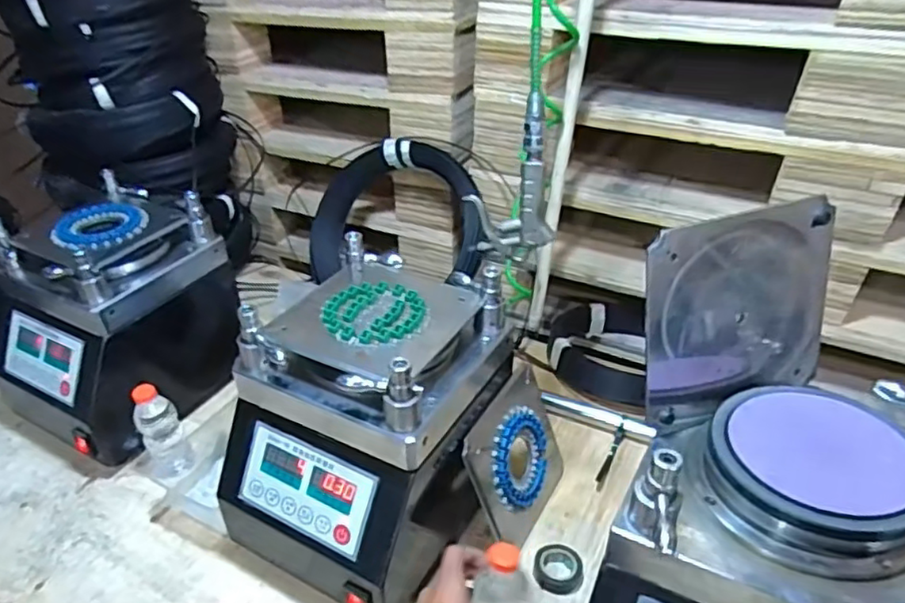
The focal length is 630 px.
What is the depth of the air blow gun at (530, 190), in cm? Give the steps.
Edge pixels: (531, 90), (542, 246)
True size ≈ 16.7 cm
Size in the image = √((542 − 531)² + (246 − 90)²) = 156 px
Distance = focal length × true size ÷ size in the image = 630 × 16.7 ÷ 156 = 67.4 cm
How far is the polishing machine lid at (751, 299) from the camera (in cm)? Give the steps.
Edge pixels: (826, 197), (661, 432)
True size ≈ 23.3 cm
Size in the image = √((826 − 661)² + (432 − 197)²) = 287 px
Distance = focal length × true size ÷ size in the image = 630 × 23.3 ÷ 287 = 51.1 cm
